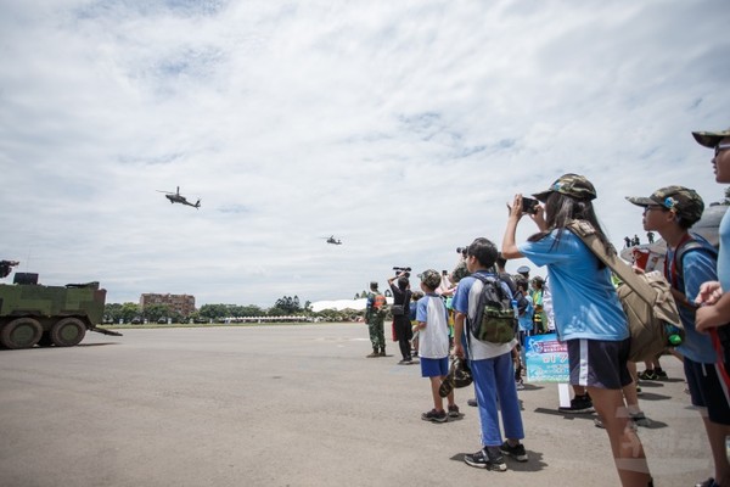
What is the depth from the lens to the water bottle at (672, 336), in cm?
234.6
